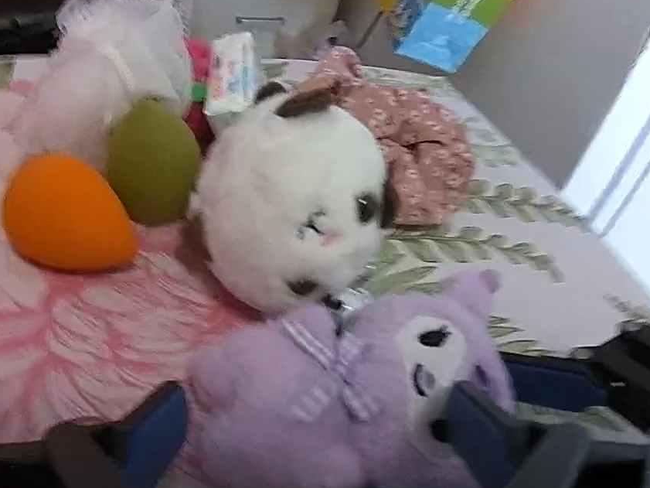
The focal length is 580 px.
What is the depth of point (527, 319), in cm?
25.3
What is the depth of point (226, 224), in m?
0.185
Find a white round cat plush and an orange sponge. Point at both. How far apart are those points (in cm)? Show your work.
White round cat plush: at (299, 214), depth ~ 17.9 cm
Orange sponge: at (67, 214), depth ~ 18.7 cm
Difference across the image ~ 8.0 cm
Depth difference = 18.7 - 17.9 = 0.8 cm
Total distance = sqrt(difference across the image**2 + depth difference**2) = sqrt(8.0**2 + 0.8**2) = 8.0 cm
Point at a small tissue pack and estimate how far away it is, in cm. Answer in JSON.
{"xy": [233, 75], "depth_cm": 26.1}
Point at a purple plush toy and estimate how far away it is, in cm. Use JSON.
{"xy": [353, 400], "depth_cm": 15.5}
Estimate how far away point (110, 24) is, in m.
0.226
